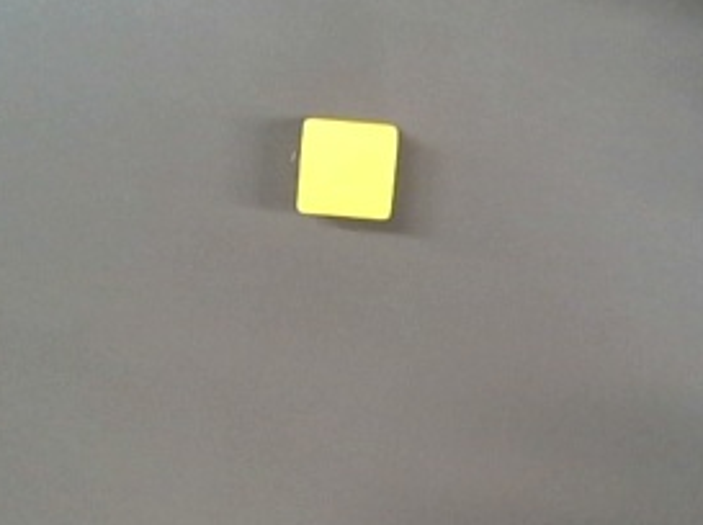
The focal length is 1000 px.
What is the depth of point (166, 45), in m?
0.554
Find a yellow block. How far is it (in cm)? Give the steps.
Position in the image: (346, 155)
Edges: (301, 165), (396, 173)
Apparent span = sqrt((396 - 301)^2 + (173 - 165)^2) = 95 px
Real span ≈ 5.0 cm
Depth = focal length * real span / apparent span = 1000 * 5.0 / 95 = 52.6 cm
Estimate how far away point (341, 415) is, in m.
0.599
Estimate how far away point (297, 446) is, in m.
0.601
